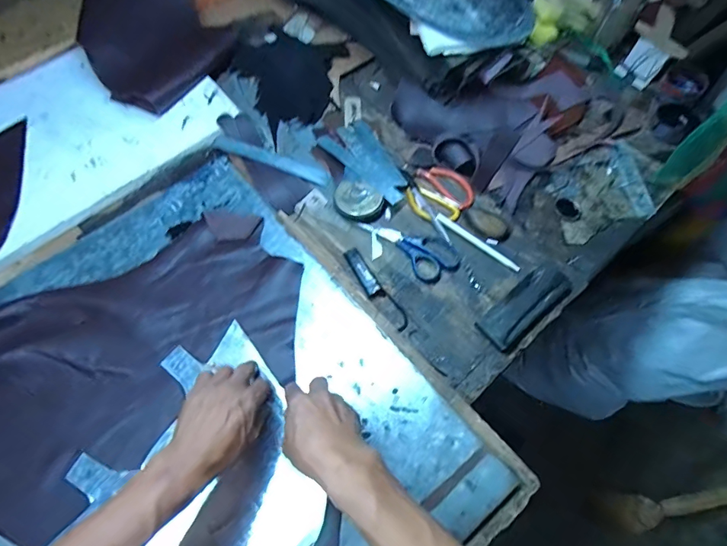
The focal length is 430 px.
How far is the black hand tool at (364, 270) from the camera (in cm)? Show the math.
Edges: (349, 249), (377, 296)
Actual size across the view ~ 8.0 cm
Apparent size = sqrt((377 - 349)**2 + (296 - 249)**2) = 55 px
Depth = focal length * actual size / apparent size = 430 * 8.0 / 55 = 62.5 cm
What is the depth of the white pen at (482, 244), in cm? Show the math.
Edges: (437, 215), (520, 270)
Actual size across the view ~ 15.0 cm
Apparent size = sqrt((520 - 437)**2 + (270 - 215)**2) = 100 px
Depth = focal length * actual size / apparent size = 430 * 15.0 / 100 = 64.5 cm
